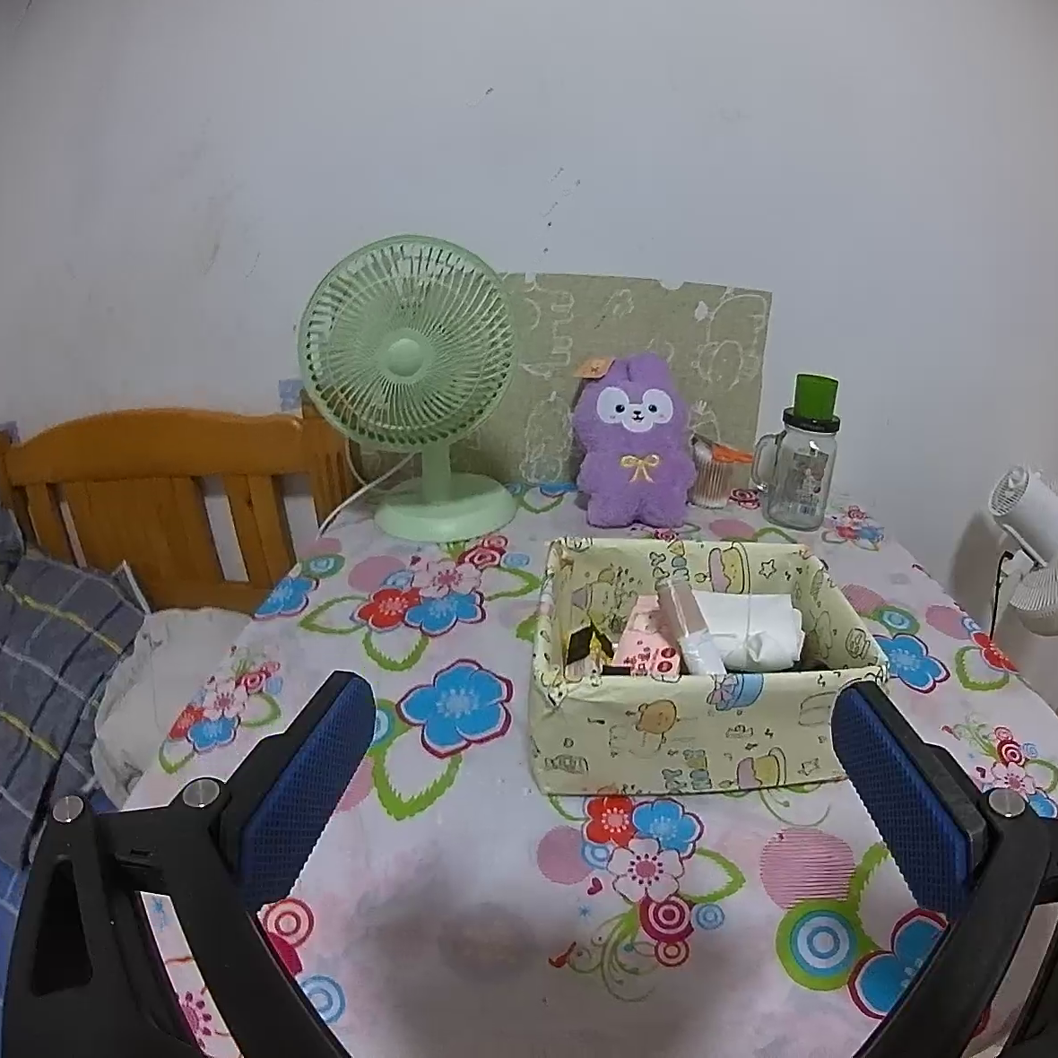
If the picture were rotated 270 degrees clockwise, would the green fan appear above or below the purple plush toy? Format: JSON
=> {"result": "below"}
If a reach ended at the purple plush toy instead of the green fan, which way must the arm go to fix it, left or right? Format: JSON
=> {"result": "left"}
If the wooden headboard at <147, 485> swapped spots with whatever lies at the centre of the frame, would the centre item head right or left? Format: JSON
=> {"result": "left"}
